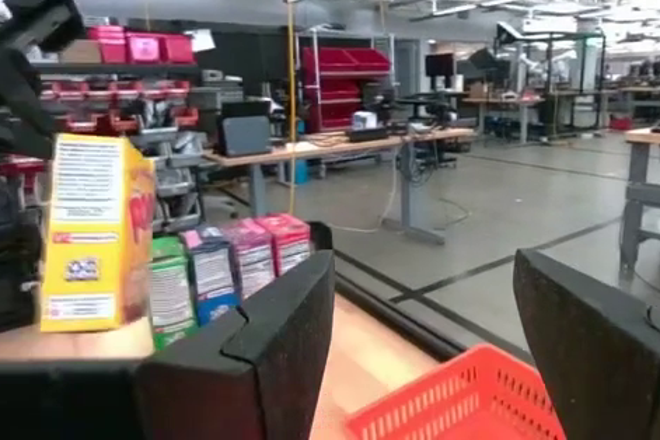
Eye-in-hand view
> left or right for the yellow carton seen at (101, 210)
Relative to my fingers, the yellow carton seen at (101, 210) is on my left.
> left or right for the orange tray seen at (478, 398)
Relative to my fingers, the orange tray seen at (478, 398) is on my right.
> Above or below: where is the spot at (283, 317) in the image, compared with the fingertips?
In the image, the spot at (283, 317) is below the fingertips.
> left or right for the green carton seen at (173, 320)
Relative to my fingers, the green carton seen at (173, 320) is on my left.
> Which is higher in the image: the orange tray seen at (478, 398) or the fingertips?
The fingertips are higher in the image.
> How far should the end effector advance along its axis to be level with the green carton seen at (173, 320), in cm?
The green carton seen at (173, 320) lies ahead of the gripper tips, along the gripper axis, by 26.4 centimeters.
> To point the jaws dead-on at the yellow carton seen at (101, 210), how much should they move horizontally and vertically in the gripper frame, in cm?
The alignment correction needed for the yellow carton seen at (101, 210) in the gripper frame is 18.0 centimeters to the left and 5.2 centimeters down.
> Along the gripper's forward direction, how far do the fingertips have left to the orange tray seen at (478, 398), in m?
The orange tray seen at (478, 398) lies ahead of the gripper tips, along the gripper axis, by 0.199 meters.
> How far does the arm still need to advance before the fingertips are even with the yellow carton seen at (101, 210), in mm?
The remaining forward travel before the fingers are even with the yellow carton seen at (101, 210) is 157 millimeters.
